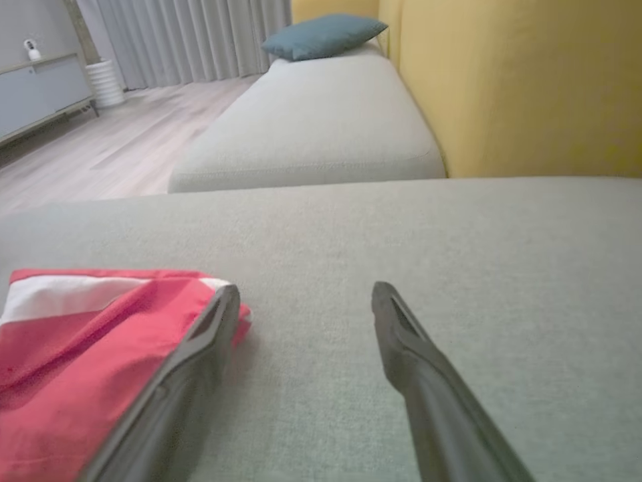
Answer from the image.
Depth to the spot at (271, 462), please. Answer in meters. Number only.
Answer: 0.177
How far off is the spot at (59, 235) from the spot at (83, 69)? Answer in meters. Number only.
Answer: 3.021
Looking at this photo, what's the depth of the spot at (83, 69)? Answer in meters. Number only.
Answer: 2.593
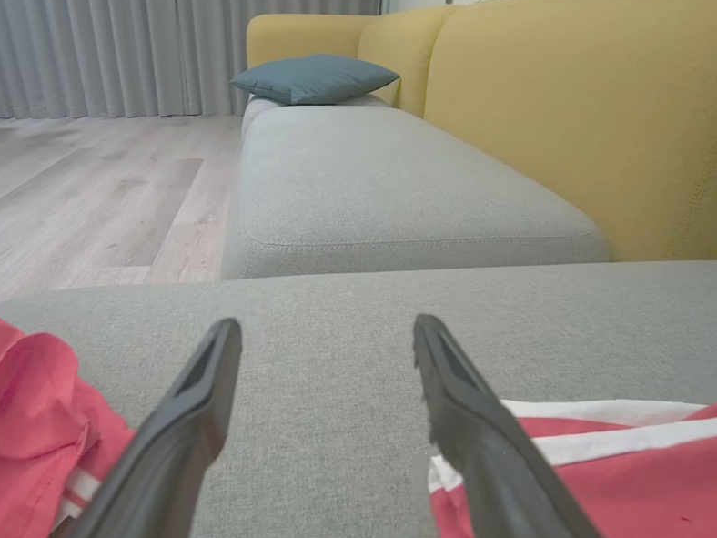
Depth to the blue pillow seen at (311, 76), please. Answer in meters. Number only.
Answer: 1.594
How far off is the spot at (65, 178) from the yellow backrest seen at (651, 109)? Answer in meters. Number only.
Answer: 2.092
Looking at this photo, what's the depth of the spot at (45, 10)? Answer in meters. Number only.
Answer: 2.939
